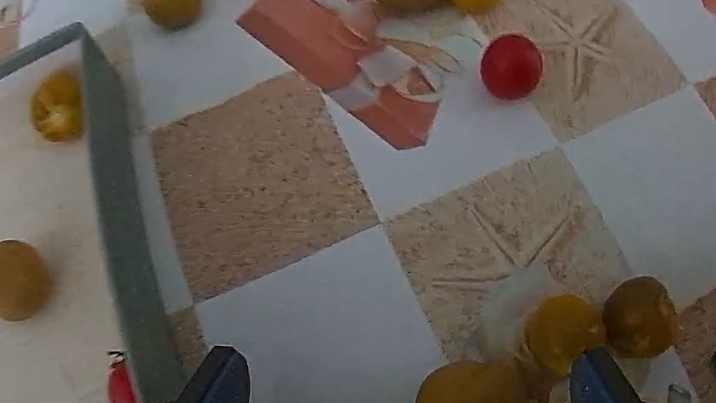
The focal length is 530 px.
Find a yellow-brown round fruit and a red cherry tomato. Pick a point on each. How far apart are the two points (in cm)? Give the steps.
Yellow-brown round fruit: at (14, 284), depth ≈ 12.7 cm
Red cherry tomato: at (510, 69), depth ≈ 16.0 cm
Gap in the image plane ≈ 16.8 cm
Depth gap = 16.0 − 12.7 = 3.3 cm
Distance = √(gap in the image plane² + depth gap²) = √(16.8² + 3.3²) = 17.1 cm
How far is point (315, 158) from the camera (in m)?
0.167
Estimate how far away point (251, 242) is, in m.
0.157
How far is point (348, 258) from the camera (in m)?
0.155
